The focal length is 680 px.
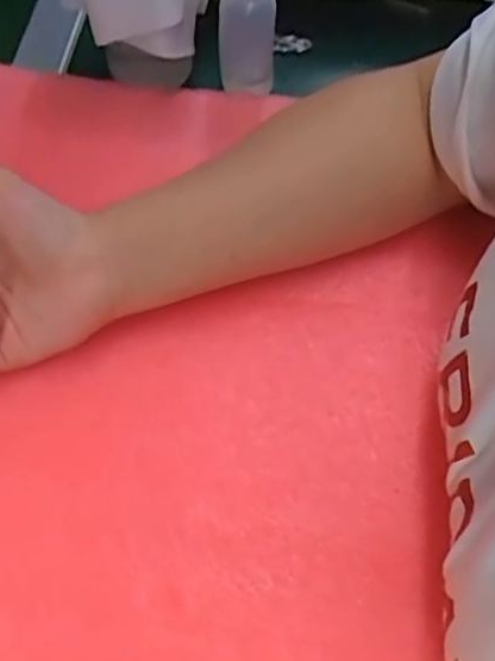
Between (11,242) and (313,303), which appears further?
(313,303)

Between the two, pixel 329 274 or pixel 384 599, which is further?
pixel 329 274

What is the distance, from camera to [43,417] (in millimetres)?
366

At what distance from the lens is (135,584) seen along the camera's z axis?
1.050ft

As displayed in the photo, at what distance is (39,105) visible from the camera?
18.09 inches

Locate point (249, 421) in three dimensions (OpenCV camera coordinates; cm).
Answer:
(0.1, 5.0, 36.4)

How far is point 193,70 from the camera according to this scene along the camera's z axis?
0.516 m

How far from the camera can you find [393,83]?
0.402 meters

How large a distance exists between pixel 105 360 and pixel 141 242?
6.7 centimetres

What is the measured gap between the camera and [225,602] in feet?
1.036

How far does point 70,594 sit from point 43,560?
23 mm

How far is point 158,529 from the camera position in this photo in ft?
1.098

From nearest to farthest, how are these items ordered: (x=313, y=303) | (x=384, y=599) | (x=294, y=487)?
(x=384, y=599), (x=294, y=487), (x=313, y=303)

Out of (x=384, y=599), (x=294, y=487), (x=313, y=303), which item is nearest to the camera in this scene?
(x=384, y=599)

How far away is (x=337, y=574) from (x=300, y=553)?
0.021 meters

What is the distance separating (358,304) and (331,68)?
8.79 inches

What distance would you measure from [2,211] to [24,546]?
0.163 m

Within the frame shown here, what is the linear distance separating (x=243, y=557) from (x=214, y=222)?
179 millimetres

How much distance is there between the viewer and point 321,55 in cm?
54.0

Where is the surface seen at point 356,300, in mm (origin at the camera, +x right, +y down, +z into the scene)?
(65, -16, 413)

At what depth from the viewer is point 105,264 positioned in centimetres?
35.5

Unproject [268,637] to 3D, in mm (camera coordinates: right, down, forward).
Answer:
(10, 147, 306)

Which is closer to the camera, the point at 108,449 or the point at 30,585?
the point at 30,585
